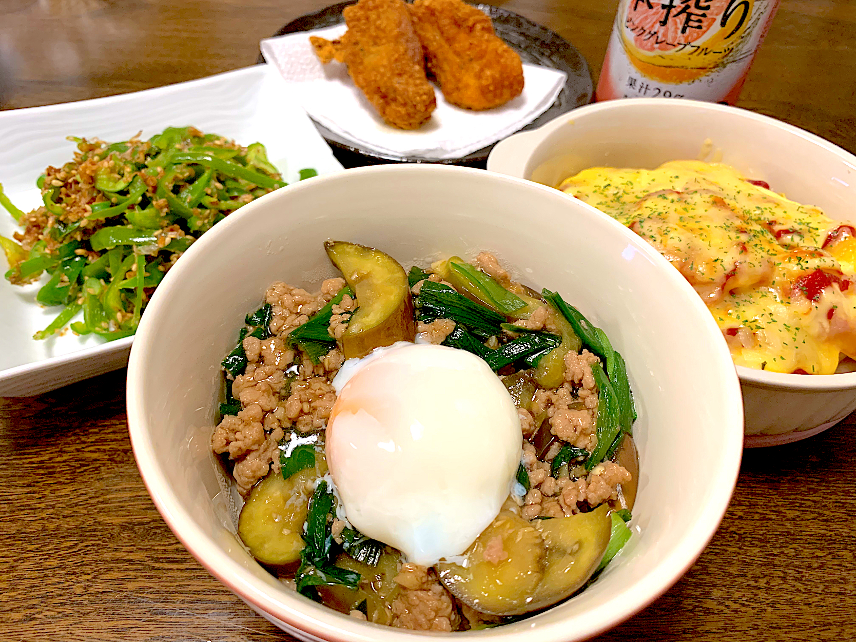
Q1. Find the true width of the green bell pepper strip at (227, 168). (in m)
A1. Roughly 0.006 m

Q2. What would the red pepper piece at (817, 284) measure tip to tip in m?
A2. Roughly 0.020 m

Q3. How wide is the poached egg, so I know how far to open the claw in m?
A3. Roughly 0.049 m

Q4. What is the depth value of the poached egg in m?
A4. Roughly 0.182 m

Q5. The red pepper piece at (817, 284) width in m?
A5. Roughly 0.010 m

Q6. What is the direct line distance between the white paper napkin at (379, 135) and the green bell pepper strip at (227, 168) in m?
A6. Roughly 0.083 m

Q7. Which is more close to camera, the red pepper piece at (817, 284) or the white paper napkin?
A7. The red pepper piece

